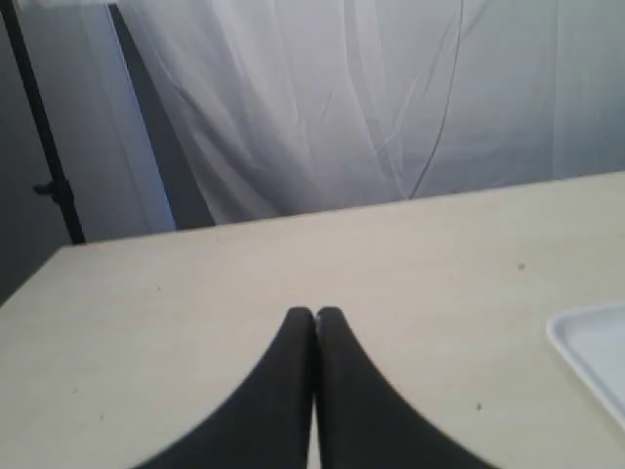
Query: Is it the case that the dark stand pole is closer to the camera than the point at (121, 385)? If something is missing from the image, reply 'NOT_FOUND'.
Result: no
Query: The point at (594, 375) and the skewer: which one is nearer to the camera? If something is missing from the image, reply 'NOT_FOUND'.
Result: NOT_FOUND
